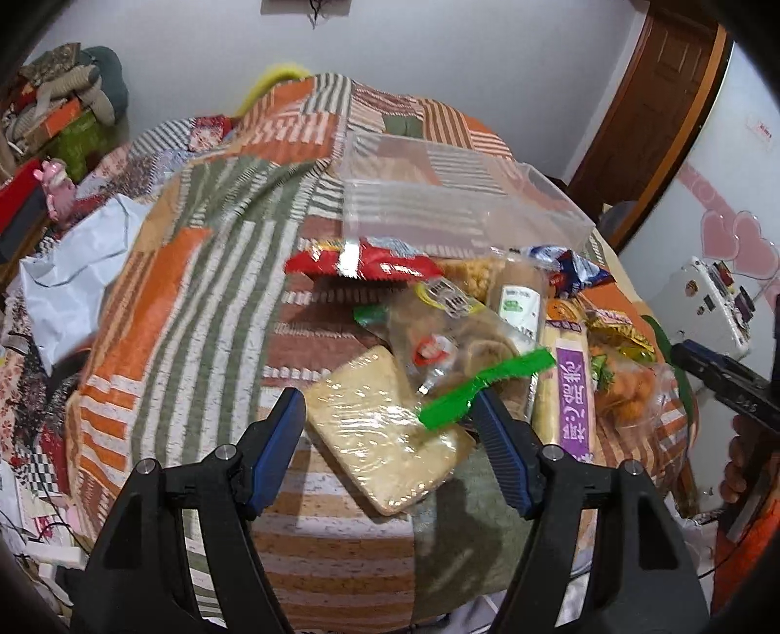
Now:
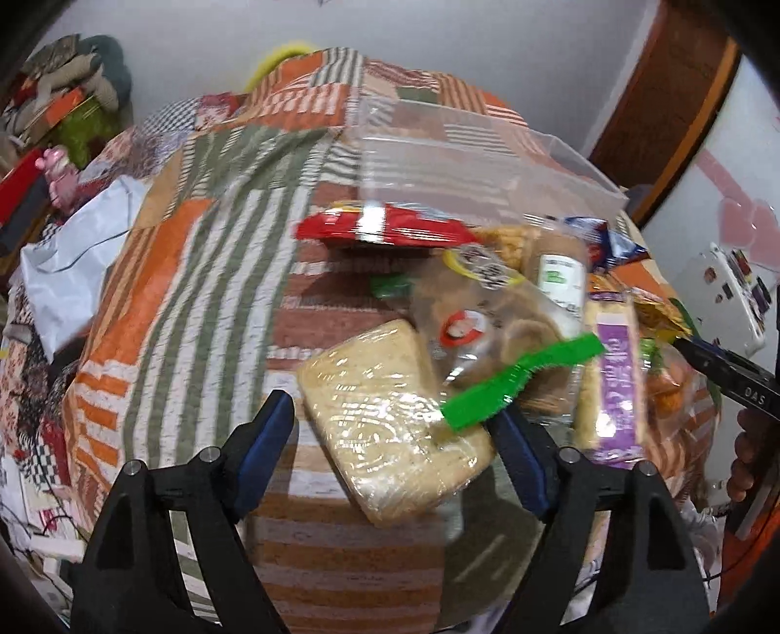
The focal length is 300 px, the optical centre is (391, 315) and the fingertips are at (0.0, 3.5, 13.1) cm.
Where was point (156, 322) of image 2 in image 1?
[160, 342]
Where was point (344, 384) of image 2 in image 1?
[342, 404]
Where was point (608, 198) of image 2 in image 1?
[579, 225]
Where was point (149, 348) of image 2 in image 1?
[154, 366]
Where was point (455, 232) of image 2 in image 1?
[424, 268]
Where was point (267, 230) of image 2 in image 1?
[260, 261]
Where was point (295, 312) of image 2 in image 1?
[286, 337]
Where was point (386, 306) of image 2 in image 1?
[366, 331]
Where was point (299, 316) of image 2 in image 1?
[290, 341]
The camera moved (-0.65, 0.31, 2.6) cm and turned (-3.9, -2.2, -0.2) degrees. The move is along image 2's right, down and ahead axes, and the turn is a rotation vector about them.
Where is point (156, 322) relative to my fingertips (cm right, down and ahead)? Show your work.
Same point in image 1: (160, 342)
Lens distortion: too large to triangulate
Depth by eye ~ 16.4 cm
Right of the camera ~ -16.6 cm
Down from the camera ~ 0.5 cm
Offset = (right, down, depth) - fingertips = (-16.6, 0.5, 16.4) - (0.0, 3.5, 13.1) = (-16.6, -3.0, 3.3) cm
Between the fingers? no
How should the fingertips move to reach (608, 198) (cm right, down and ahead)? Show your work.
Same point in image 1: (579, 225)
Lens distortion: too large to triangulate
Depth by eye ~ 21.2 cm
Right of the camera ~ 20.5 cm
Down from the camera ~ -11.0 cm
Offset = (right, down, depth) - fingertips = (20.5, -11.0, 21.2) - (0.0, 3.5, 13.1) = (20.5, -14.5, 8.1) cm
Between the fingers? no
